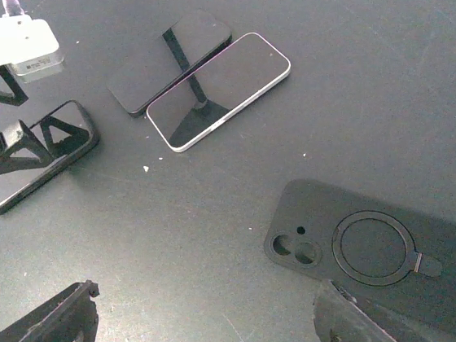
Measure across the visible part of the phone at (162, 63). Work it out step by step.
Real size ≈ 14.5 cm
Edge pixels: (118, 99), (217, 20)
Size in pixels = √((217 - 118)² + (99 - 20)²) = 127 px
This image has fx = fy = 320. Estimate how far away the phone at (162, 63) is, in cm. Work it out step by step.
Distance from the camera = focal length × real size / size in pixels = 320 × 14.5 / 127 = 36.5 cm
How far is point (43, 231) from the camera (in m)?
0.333
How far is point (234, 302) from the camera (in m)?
0.259
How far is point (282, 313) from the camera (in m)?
0.247
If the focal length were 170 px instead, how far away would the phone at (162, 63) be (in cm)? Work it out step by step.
Distance from the camera = focal length × real size / size in pixels = 170 × 14.5 / 127 = 19.4 cm
